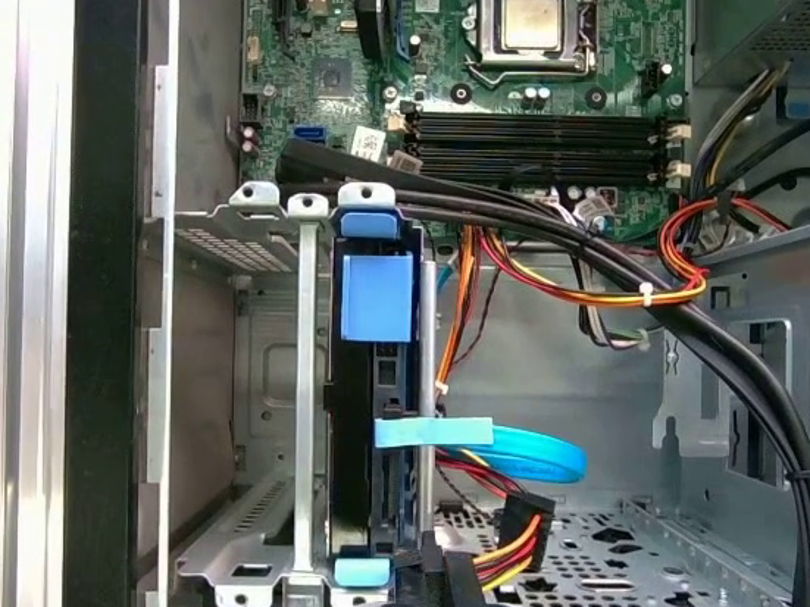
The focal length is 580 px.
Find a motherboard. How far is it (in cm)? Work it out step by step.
Position in the image: (544, 91)
Edge pixels: (241, 112), (687, 112)
Span in the image = 687 - 241 = 446 px
Real span ~ 24.5 cm
Distance from the camera = focal length * real span / span in the image = 580 * 24.5 / 446 = 31.9 cm
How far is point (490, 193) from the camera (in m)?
0.259
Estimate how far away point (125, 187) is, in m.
0.159
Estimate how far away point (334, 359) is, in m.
0.181
